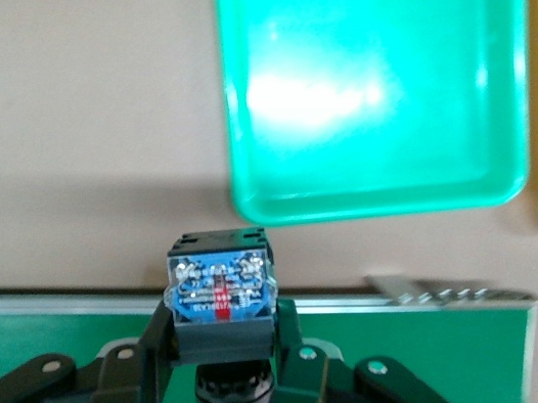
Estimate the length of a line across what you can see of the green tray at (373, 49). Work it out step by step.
Physical size: about 25.1 cm
Opposite edges: (224, 78), (524, 77)
Size in the image = sqrt((524 - 224)^2 + (78 - 77)^2) = 300 px
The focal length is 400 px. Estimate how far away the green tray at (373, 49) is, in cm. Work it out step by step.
Distance from the camera = focal length * physical size / size in the image = 400 * 25.1 / 300 = 33.5 cm
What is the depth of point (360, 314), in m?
0.29
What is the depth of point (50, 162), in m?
0.34
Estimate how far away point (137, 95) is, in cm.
34.1
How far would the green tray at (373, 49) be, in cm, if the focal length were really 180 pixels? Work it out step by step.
Distance from the camera = focal length * physical size / size in the image = 180 * 25.1 / 300 = 15.1 cm
